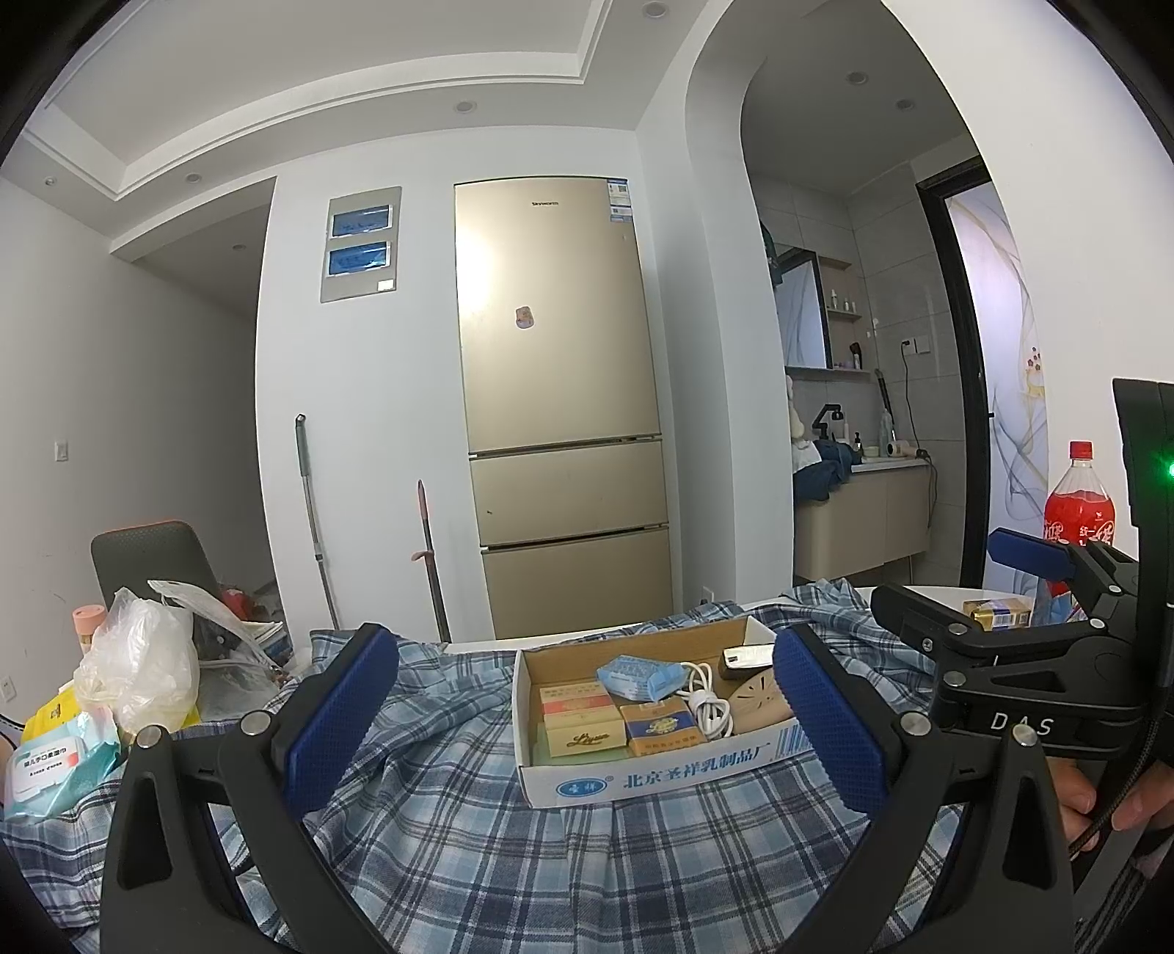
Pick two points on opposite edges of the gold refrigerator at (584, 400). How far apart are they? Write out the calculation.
True span ≈ 51.2 cm
Edge pixels: (466, 412), (655, 394)
Span in the image = √((655 − 466)² + (412 − 394)²) = 190 px
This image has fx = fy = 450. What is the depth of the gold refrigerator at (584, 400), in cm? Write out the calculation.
Depth = focal length × true span / span in the image = 450 × 51.2 / 190 = 121.3 cm
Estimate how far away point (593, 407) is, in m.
1.187
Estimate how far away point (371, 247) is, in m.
1.466
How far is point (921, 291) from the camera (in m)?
1.541
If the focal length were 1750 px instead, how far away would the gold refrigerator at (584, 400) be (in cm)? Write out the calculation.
Depth = focal length × true span / span in the image = 1750 × 51.2 / 190 = 471.6 cm
